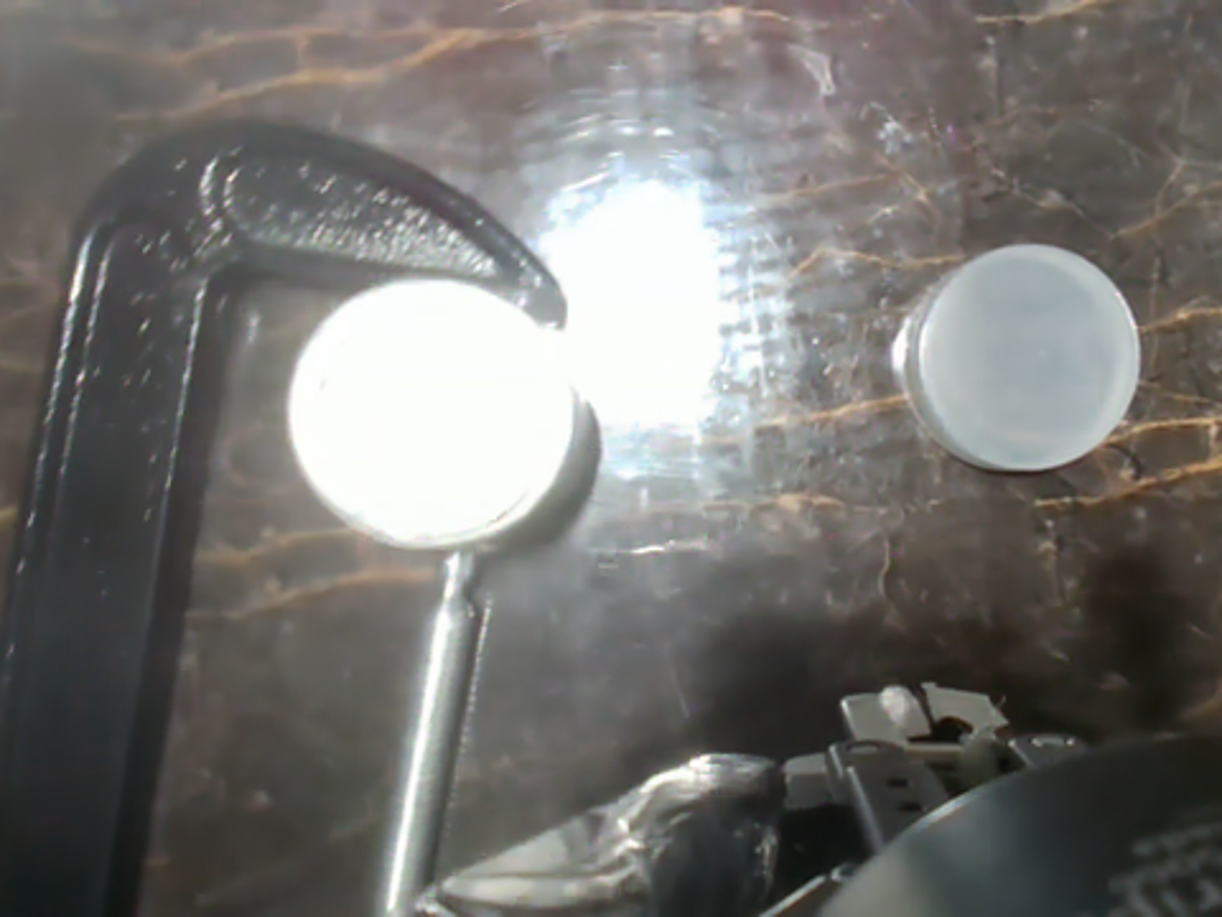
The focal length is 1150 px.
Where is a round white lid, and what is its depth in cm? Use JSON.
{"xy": [1024, 360], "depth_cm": 33.4}
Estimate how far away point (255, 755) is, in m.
0.342
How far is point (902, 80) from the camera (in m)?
0.348
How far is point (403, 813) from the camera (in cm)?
33.2
